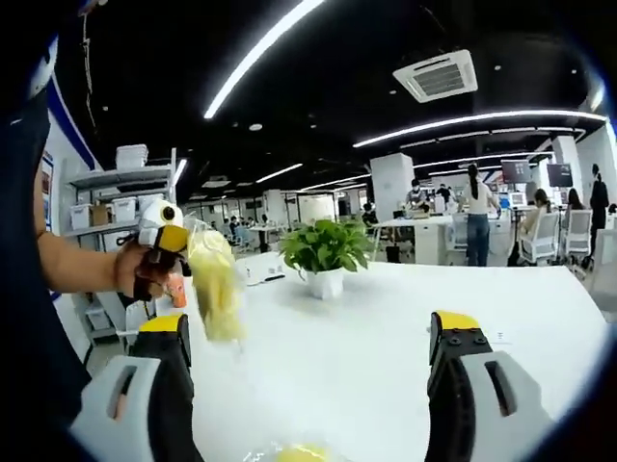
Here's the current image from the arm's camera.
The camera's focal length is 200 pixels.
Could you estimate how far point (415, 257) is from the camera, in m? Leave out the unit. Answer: 2.90
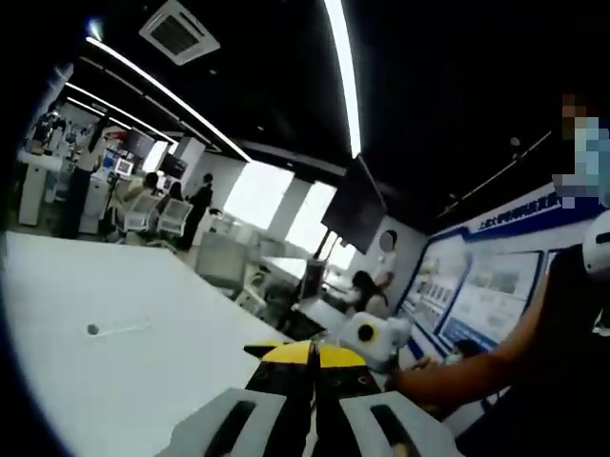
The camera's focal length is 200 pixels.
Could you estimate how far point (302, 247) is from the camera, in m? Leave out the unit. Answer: 4.90
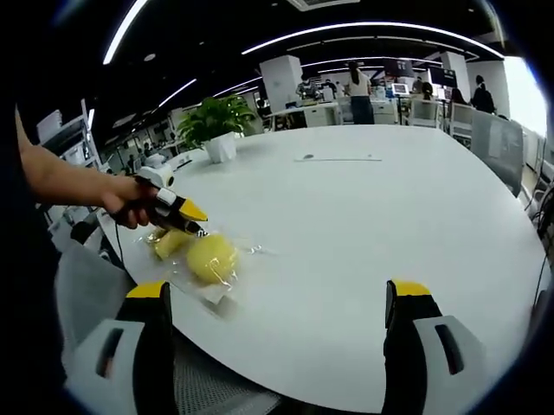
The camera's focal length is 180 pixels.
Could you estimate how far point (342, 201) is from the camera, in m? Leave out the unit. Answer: 0.35
